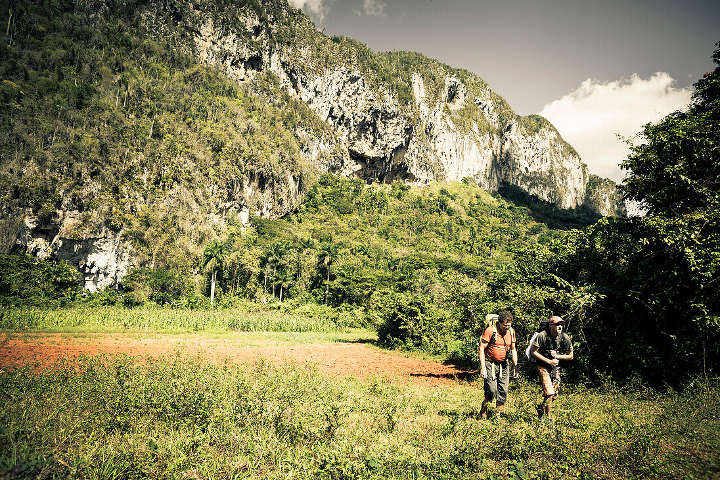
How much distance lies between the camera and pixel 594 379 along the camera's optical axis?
7.52m

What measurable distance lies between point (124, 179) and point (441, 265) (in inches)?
1793

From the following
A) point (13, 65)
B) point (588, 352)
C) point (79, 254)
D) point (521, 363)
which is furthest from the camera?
point (13, 65)

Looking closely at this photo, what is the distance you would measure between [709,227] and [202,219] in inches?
2301

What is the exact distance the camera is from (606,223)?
8615 mm

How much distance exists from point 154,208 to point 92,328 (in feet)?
109

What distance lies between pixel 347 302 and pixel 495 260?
96.1 ft

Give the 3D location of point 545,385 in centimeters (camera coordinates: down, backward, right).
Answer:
(216, -497, 276)

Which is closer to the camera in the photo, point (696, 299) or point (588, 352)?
point (696, 299)

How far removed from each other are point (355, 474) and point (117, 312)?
29.8 meters

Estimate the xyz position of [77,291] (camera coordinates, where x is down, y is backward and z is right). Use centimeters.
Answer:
(548, -3548, -3001)

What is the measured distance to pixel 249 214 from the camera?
6732cm

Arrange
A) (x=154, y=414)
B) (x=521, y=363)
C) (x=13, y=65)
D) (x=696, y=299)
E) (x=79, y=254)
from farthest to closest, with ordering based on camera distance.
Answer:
(x=13, y=65) > (x=79, y=254) > (x=521, y=363) > (x=696, y=299) > (x=154, y=414)

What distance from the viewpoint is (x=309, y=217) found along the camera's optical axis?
76188 millimetres

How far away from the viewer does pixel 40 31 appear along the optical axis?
57243mm

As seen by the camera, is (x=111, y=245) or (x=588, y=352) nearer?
(x=588, y=352)

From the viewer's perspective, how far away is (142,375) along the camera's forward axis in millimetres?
6468

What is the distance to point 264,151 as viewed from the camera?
7299 cm

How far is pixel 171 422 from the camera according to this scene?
441 cm

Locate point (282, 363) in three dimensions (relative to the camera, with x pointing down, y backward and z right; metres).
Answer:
(3.50, -9.50, -2.21)

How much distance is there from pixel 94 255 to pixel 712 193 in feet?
163

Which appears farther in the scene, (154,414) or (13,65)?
(13,65)

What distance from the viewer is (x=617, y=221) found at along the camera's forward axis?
8.65 meters
